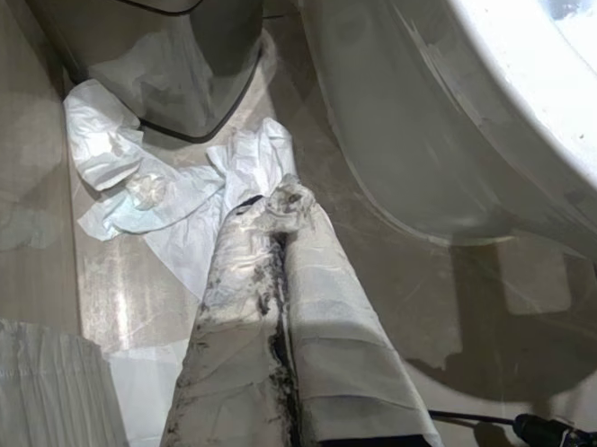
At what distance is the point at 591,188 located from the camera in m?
0.23

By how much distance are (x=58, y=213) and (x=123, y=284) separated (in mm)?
118

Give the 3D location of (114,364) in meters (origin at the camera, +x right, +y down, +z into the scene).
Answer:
(-0.221, 0.170, 0.674)

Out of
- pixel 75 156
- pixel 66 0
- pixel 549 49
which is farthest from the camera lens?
pixel 75 156

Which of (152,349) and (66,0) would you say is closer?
(66,0)

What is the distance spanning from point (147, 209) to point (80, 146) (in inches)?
4.32

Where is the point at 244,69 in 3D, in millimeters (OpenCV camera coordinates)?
(-64, -178, 681)

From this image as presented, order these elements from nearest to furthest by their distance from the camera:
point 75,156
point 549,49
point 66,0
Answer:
point 549,49, point 66,0, point 75,156

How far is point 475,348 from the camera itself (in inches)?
28.14

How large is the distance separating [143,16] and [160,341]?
387 mm

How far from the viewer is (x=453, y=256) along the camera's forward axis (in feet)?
2.43

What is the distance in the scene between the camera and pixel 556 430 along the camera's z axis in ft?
1.78

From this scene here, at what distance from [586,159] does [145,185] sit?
0.56 m

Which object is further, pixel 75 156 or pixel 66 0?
pixel 75 156

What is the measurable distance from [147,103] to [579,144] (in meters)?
0.50

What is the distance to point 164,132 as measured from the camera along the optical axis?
717 millimetres

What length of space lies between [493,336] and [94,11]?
0.56 meters

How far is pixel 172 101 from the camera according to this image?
1.996 feet

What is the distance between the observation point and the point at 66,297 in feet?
2.08

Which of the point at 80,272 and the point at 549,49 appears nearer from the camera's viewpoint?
the point at 549,49

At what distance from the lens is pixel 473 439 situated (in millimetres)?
691

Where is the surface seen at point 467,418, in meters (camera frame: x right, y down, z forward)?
(0.194, 0.227, 0.695)

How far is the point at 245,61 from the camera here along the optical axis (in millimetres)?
670
